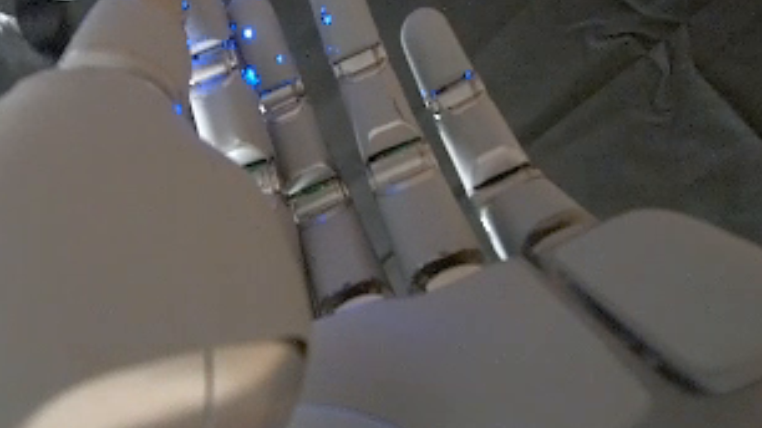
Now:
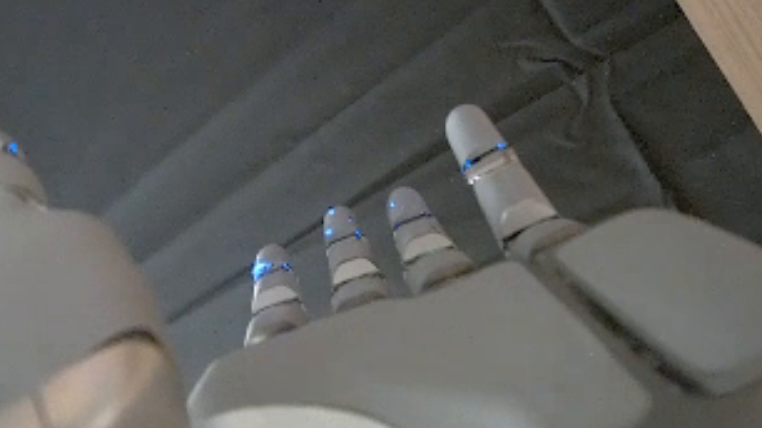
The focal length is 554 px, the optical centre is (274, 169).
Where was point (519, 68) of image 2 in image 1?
[588, 49]
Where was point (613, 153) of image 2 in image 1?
[708, 118]
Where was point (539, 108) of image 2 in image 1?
[617, 86]
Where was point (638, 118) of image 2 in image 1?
[730, 77]
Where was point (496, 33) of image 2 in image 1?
[557, 18]
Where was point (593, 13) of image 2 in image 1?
out of view
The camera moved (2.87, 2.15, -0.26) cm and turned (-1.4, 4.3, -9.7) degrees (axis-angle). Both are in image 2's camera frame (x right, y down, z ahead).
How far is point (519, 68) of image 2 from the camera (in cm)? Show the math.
In image 1: (588, 49)
Lens distortion: small, but non-square pixels can throw off triangulation
Estimated depth: about 52.0 cm
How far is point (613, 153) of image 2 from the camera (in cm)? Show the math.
In image 1: (708, 118)
Lens distortion: small
Without the rotation = (708, 118) rotated by (1.4, -4.3, 9.7) degrees = (648, 174)
Shift in x = 648 - 613 = 35 px
Pixels from centre = 648 - 274 = 374 px
Depth = (focal length * move right - pixels from centre * move ahead) / shift = (554 * 2.87 - 374 * (-0.26)) / 35 = (1589.98 - (-97.24)) / 35 = 1687.22 / 35 = 48.2 cm
